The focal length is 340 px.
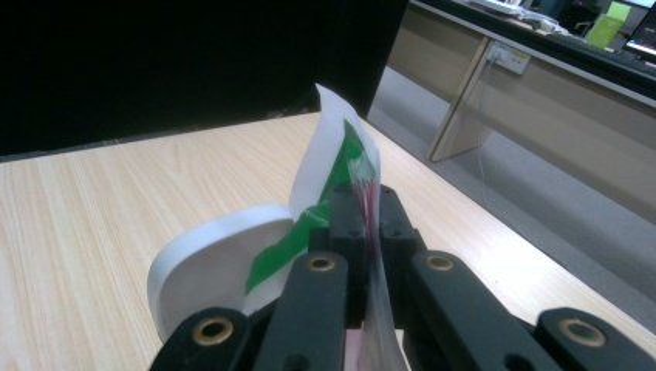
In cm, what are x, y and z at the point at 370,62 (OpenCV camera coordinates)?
(17.2, -49.4, 134.7)

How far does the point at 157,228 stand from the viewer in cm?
34.7

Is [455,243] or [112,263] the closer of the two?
[112,263]

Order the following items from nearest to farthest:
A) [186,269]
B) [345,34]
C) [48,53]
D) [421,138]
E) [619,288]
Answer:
1. [186,269]
2. [48,53]
3. [345,34]
4. [619,288]
5. [421,138]

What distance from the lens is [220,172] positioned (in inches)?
17.17

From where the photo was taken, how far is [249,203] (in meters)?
0.405

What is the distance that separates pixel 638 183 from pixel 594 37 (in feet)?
2.388

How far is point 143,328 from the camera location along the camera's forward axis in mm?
270

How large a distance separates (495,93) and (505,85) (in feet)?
0.177

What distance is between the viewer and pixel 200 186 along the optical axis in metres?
0.408

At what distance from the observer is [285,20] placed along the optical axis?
103.5cm

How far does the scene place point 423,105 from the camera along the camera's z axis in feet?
7.924

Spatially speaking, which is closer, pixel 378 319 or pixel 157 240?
pixel 378 319

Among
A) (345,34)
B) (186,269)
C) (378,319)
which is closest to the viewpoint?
(378,319)

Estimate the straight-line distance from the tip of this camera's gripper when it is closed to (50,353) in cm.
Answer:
27.3

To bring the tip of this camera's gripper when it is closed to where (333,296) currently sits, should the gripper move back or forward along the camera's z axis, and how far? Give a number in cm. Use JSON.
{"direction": "back", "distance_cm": 5.2}

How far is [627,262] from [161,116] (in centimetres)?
209.2

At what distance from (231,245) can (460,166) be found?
197.7 cm

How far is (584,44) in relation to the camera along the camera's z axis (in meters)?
1.302

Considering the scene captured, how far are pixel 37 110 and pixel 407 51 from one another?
5.211 ft

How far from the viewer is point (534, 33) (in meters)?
1.232

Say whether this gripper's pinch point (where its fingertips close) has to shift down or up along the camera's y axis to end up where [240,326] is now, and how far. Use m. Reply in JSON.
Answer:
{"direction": "down", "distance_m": 0.017}

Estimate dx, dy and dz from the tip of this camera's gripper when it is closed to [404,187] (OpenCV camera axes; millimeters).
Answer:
(107, -3, 396)

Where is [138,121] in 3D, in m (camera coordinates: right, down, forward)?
(-0.503, -0.171, 0.890)

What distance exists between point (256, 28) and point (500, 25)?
0.969 metres

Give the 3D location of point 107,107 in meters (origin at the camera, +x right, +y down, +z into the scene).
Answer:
(-0.537, -0.191, 0.816)
